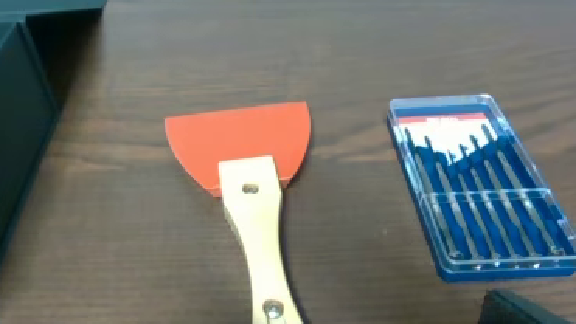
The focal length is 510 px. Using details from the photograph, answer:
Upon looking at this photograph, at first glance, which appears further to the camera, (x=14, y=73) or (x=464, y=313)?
(x=14, y=73)

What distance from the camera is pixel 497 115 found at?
343mm

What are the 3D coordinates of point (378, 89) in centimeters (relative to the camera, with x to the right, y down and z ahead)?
(6.6, -5.4, 38.2)

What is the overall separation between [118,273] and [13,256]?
0.211 ft

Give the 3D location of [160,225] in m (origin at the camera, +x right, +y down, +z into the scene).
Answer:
(-0.075, 0.037, 0.290)

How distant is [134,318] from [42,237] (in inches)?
3.19

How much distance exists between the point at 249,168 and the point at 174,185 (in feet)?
0.164

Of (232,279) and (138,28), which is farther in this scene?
(138,28)

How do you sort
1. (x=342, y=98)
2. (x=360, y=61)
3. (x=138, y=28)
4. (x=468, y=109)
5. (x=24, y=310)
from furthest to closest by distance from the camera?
(x=138, y=28) > (x=360, y=61) > (x=342, y=98) > (x=468, y=109) > (x=24, y=310)

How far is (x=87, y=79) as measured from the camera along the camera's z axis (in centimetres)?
39.1

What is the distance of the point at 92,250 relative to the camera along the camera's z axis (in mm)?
276

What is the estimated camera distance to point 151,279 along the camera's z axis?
0.864 feet

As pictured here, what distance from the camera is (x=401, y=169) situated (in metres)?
0.325

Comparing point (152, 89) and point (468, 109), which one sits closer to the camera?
point (468, 109)

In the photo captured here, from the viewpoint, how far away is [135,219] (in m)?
0.292

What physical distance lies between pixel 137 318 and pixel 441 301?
15.2 centimetres

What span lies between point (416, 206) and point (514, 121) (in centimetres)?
11.0

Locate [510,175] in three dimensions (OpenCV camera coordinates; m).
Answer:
(0.128, 0.008, 0.309)

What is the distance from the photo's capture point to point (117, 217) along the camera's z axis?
29.3 cm

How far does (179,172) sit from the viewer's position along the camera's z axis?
0.318 m

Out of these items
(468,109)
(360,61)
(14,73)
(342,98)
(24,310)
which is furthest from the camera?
(360,61)

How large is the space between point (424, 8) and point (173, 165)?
0.927 feet

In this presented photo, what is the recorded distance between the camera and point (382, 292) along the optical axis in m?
0.263
